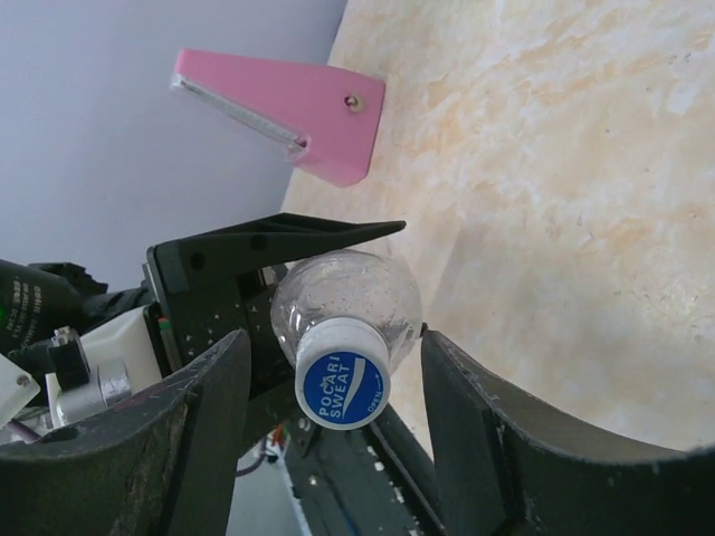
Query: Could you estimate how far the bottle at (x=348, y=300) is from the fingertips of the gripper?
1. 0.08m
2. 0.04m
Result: 2. 0.04m
